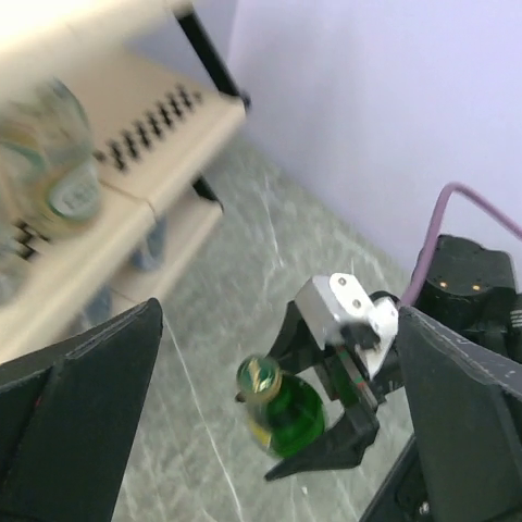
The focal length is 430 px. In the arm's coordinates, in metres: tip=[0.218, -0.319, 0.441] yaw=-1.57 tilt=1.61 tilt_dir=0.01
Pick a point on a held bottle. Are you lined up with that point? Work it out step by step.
Held bottle: pixel (287, 411)
Where the gripper would land, going straight down: below the picture
Offset right in the picture ~ 0.055 m
Offset up in the picture ~ 0.042 m
Picture right, in the arm's axes = (cos(yaw), sin(yaw)) = (cos(-1.57), sin(-1.57)) = (0.001, -1.000)
Picture up, in the arm's axes = (-sin(yaw), cos(yaw)) = (1.000, 0.001)
Move = offset right * picture right + offset up * picture up = 0.055 * (0.001, -1.000) + 0.042 * (1.000, 0.001) = (0.042, -0.055) m
Target = tip + move = (0.218, -0.319) + (0.042, -0.055) = (0.260, -0.374) m
Distance to move = sqrt(0.042**2 + (-0.055)**2) = 0.069 m
Lined up (within 0.02 m)? 0.069 >= 0.02, so no
